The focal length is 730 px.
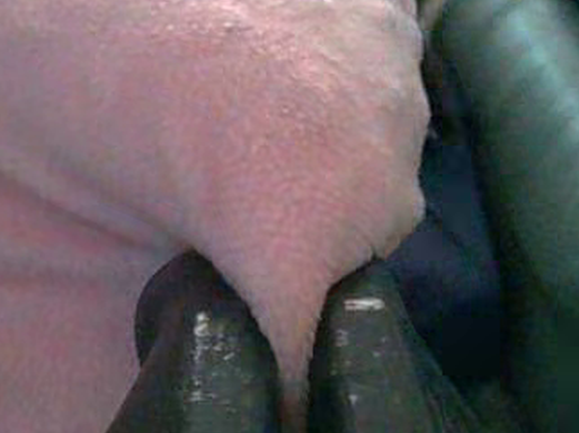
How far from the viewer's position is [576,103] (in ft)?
2.781

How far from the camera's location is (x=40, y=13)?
102mm

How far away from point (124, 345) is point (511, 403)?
923 millimetres

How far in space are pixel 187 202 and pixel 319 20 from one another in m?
0.034

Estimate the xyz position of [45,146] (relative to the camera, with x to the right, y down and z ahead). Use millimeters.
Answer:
(-34, -10, 99)

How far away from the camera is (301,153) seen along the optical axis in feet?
0.263

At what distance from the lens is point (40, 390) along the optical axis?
9.5cm

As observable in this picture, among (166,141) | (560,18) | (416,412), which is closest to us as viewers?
(416,412)

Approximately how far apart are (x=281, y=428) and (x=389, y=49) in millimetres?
62

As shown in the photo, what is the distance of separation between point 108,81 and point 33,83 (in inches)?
0.53

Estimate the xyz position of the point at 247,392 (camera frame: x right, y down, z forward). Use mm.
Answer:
(-4, 15, 63)

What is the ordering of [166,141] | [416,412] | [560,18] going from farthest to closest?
[560,18]
[166,141]
[416,412]

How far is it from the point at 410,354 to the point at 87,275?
0.052m

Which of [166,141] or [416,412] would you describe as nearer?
[416,412]

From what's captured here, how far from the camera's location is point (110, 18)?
0.099 metres

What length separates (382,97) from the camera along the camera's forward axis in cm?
9.4

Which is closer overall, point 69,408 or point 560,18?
point 69,408

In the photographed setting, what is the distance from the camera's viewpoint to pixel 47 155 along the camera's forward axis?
0.326 ft

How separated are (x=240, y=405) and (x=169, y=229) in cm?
3.2

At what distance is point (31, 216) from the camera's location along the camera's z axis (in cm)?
10.2

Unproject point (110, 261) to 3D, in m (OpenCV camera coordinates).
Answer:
(-0.025, 0.006, 0.099)

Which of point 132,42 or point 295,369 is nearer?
point 295,369

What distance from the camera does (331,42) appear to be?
0.097m
